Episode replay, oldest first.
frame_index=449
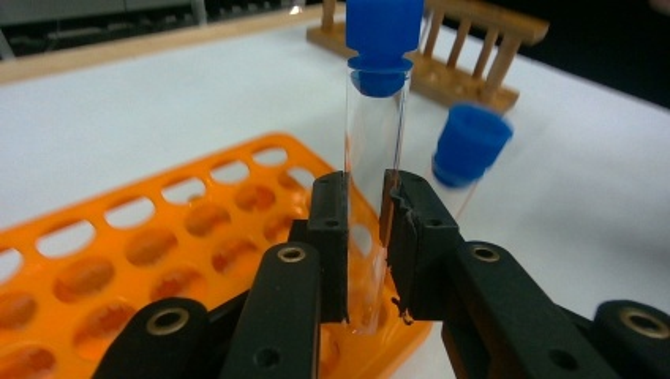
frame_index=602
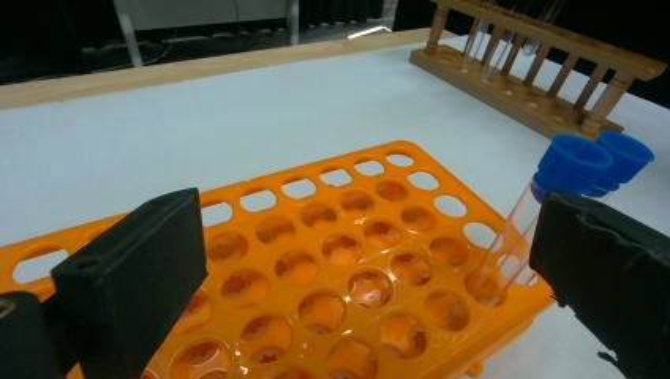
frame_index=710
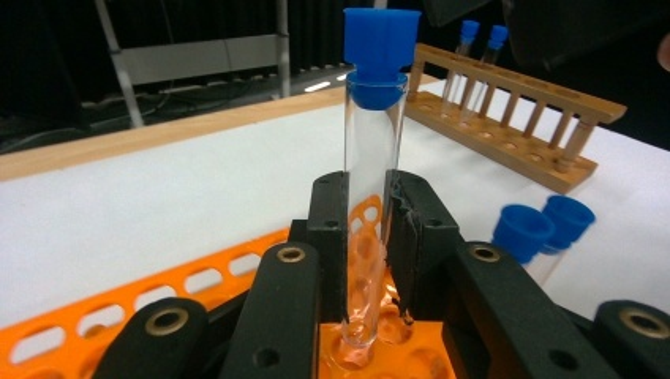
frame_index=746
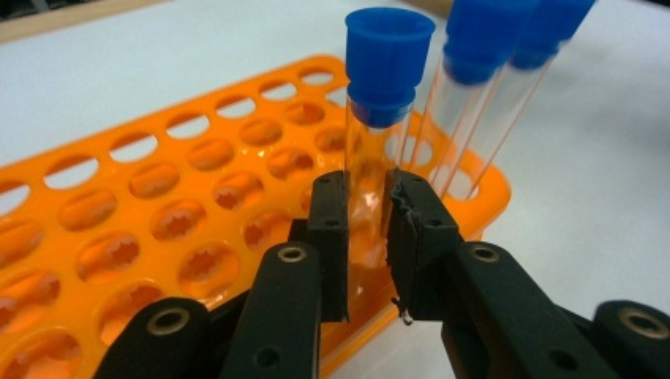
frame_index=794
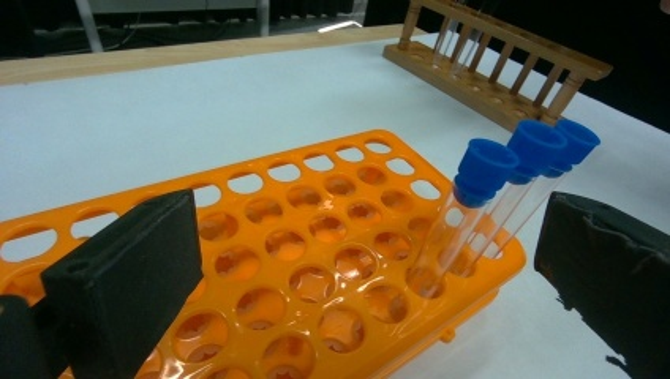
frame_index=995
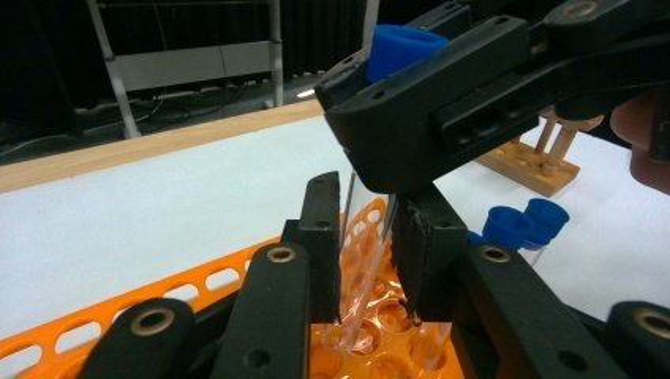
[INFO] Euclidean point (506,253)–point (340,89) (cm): 5.3
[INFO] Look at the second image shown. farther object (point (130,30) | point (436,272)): point (130,30)
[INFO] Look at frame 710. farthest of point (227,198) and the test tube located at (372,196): point (227,198)
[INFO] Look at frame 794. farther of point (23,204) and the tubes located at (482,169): point (23,204)
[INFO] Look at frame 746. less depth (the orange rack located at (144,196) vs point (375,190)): point (375,190)
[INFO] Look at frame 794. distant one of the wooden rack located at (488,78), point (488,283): wooden rack located at (488,78)
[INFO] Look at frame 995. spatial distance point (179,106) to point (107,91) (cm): 36.7
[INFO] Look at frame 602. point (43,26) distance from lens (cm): 127.6
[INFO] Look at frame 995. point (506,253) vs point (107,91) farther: point (107,91)
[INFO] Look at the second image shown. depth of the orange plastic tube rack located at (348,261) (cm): 15.6
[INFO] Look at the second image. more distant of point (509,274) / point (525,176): point (525,176)
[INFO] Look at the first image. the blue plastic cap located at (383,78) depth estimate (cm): 5.8
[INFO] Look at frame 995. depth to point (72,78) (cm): 171.0
